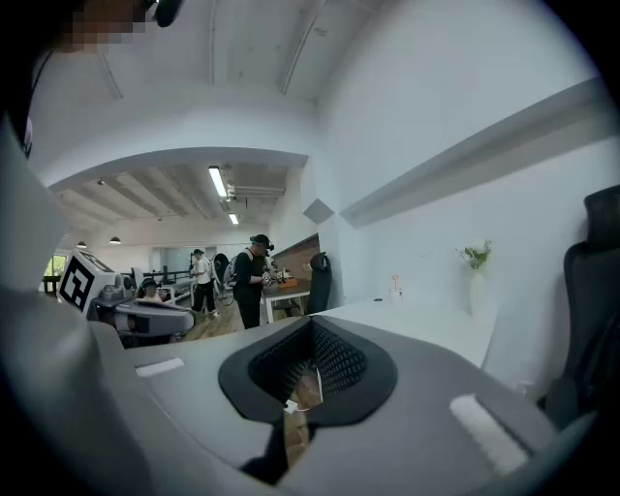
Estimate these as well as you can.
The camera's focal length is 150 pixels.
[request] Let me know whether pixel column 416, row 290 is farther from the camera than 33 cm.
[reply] Yes.
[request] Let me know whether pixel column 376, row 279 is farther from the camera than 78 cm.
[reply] Yes.
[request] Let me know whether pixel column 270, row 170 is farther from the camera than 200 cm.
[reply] Yes.
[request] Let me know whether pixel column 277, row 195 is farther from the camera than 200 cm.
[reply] Yes.
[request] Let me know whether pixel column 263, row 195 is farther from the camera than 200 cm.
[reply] Yes.
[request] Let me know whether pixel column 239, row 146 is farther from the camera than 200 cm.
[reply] No.
